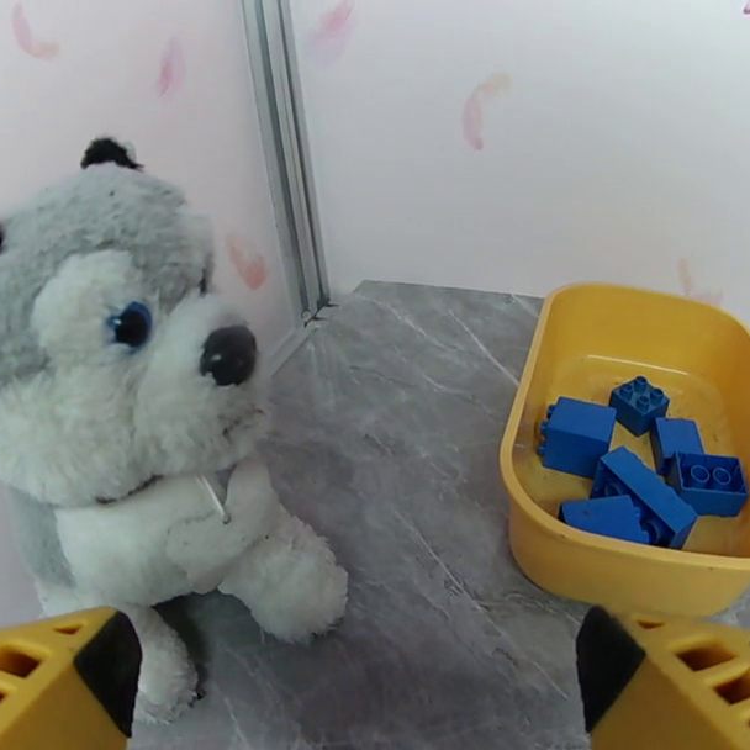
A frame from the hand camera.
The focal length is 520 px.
Q: Tell me how much farther the gripper must advance to line up with the blue brick at pixel <637, 400>. Give it in inches.
A: 8.3 in.
Q: how far ahead of the gripper tips is the yellow tray at pixel <602, 334> along its axis
Give it in inches.
A: 11.2 in.
Q: Where is the yellow tray at pixel <602, 334> left-right relative to the gripper fingers, and how far? Give it in inches.
A: Right by 7.3 in.
Q: fingers -> the plush husky at pixel <85, 342>: lateral, vertical, depth? Give it in inches.
A: Left by 2.9 in / up by 1.6 in / forward by 2.1 in.
Q: How far should you strafe to line up with the blue brick at pixel <637, 400>? Give it in inches.
A: Right by 7.2 in.
